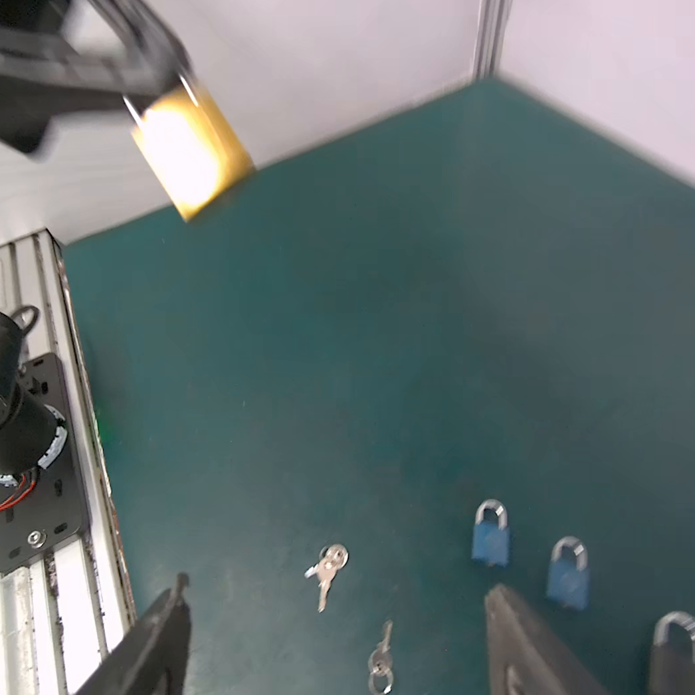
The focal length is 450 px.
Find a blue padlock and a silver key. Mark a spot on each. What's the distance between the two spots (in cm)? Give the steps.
Blue padlock: pixel (489, 533), depth ≈ 32.7 cm
Silver key: pixel (334, 558), depth ≈ 33.5 cm
Offset across the image ≈ 11.4 cm
Depth offset = 33.5 - 32.7 = 0.8 cm
Total distance = √(offset across the image² + depth offset²) = √(11.4² + 0.8²) = 11.4 cm
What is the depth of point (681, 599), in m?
0.303
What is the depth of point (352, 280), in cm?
49.9
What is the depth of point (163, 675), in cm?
7.9
